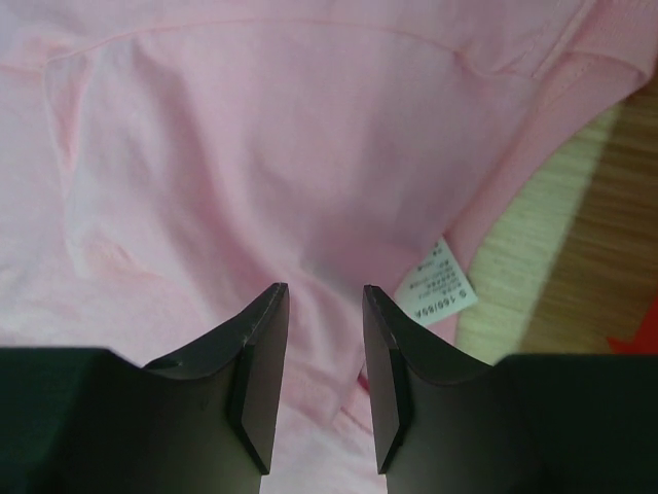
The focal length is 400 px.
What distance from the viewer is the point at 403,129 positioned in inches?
6.19

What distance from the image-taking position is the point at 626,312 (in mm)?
152

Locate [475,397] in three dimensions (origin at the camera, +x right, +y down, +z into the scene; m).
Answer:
(0.016, 0.016, 0.043)

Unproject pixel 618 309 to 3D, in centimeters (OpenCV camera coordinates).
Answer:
(11.0, 2.4, 15.2)

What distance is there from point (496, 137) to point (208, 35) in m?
0.125

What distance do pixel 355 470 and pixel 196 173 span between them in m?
0.174

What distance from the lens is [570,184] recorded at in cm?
14.5

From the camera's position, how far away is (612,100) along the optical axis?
134mm

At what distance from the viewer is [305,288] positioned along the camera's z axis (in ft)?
0.617

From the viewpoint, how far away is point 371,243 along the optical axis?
0.572 feet

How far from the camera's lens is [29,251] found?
239 millimetres

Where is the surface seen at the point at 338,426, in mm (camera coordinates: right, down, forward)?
(4, 94, 209)

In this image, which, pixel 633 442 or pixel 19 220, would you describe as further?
pixel 19 220

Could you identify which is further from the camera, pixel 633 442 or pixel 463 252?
pixel 463 252

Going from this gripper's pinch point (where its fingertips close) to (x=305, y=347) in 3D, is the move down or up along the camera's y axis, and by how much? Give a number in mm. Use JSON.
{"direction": "down", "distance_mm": 32}

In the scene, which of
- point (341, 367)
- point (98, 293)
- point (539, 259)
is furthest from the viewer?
point (98, 293)

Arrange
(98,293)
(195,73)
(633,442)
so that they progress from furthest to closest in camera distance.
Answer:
(98,293), (195,73), (633,442)

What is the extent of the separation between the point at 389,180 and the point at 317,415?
0.128m

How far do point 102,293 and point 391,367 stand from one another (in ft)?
0.683

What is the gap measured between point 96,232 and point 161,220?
3.9 cm

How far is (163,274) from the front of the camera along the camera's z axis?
0.637 feet

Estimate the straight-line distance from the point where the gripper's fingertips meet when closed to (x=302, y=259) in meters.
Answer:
0.038

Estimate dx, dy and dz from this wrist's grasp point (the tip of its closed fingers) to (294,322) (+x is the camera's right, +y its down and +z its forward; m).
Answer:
(-0.015, 0.019, 0.048)

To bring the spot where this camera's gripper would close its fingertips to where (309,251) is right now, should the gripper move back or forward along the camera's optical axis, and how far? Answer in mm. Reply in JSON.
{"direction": "forward", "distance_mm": 34}

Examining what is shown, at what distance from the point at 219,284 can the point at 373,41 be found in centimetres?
12.3

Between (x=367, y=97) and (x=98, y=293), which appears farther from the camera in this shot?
(x=98, y=293)

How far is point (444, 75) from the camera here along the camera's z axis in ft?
0.484
